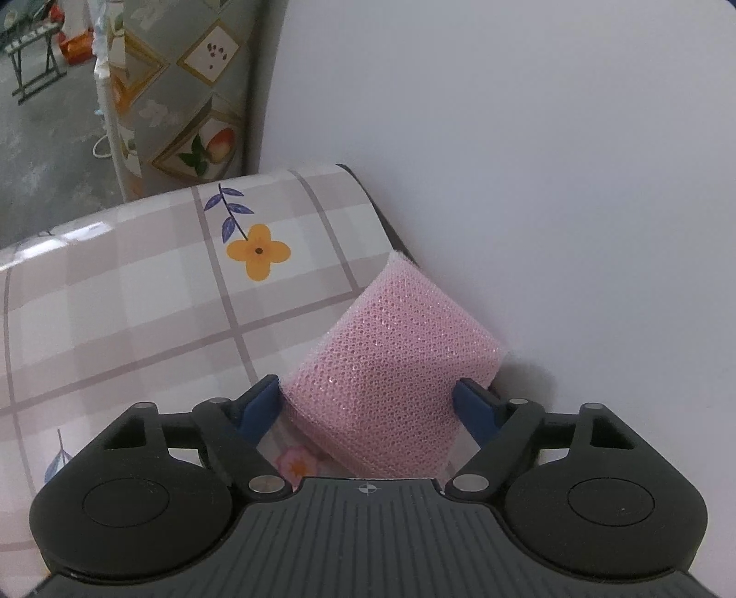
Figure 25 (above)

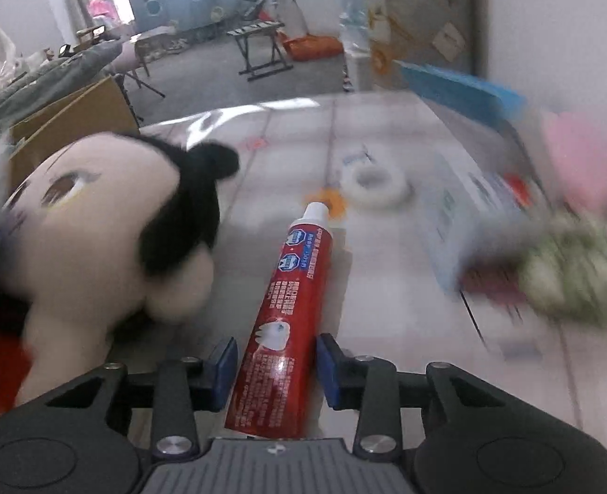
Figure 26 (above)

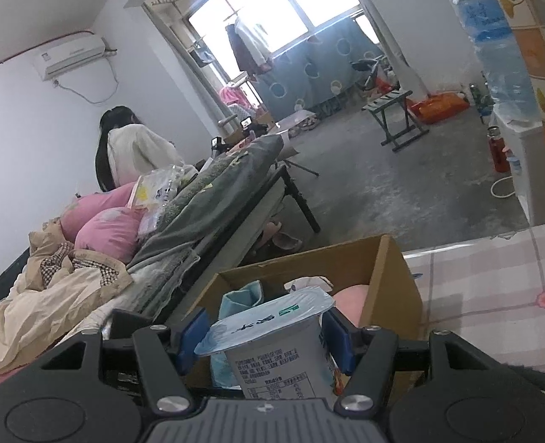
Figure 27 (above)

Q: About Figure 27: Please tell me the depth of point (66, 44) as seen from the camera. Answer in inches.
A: 93.1in
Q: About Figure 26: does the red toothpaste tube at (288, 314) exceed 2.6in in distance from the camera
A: yes
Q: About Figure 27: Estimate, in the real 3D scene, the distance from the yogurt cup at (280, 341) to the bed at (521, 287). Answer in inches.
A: 11.5in
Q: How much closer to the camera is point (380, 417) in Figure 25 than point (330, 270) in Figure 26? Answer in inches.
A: 3.0in
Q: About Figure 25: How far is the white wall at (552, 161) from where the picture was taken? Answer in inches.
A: 5.1in
